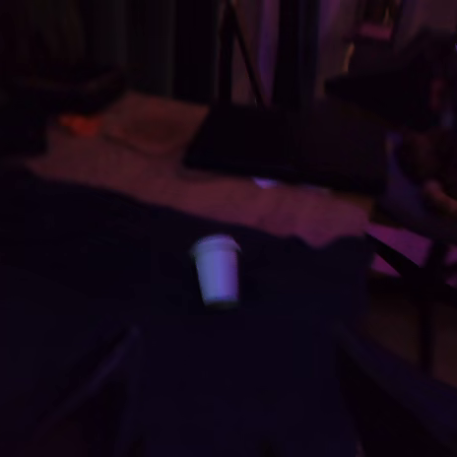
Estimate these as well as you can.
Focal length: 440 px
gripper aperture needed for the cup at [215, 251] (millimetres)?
27 millimetres
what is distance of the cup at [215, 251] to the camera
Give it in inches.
11.8 inches
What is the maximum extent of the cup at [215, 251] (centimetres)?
4.8 centimetres
